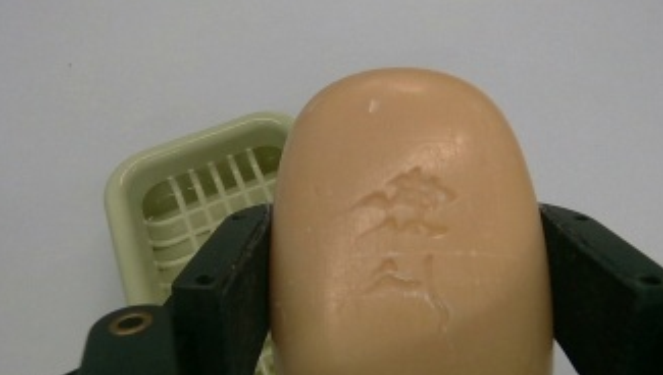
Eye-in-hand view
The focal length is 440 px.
the pale green soap dish at x=178, y=210 depth (from camera): 191mm
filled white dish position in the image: not in frame
